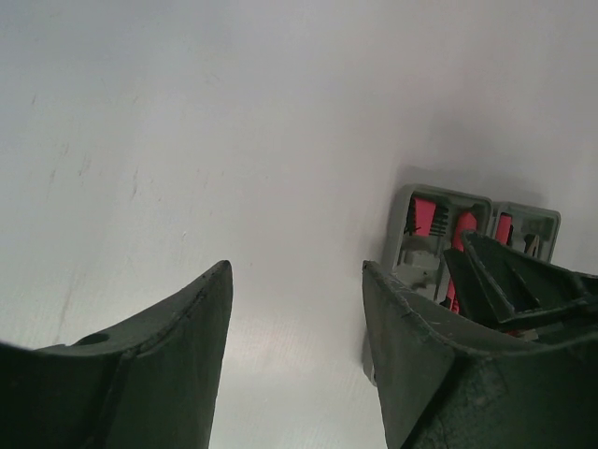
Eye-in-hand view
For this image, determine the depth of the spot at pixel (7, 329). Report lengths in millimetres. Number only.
236

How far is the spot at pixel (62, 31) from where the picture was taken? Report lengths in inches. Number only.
8.7

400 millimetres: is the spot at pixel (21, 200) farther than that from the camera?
no

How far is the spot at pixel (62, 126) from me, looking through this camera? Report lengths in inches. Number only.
9.0

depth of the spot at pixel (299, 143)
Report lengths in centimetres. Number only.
30.1

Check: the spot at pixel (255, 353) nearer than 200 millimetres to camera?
no

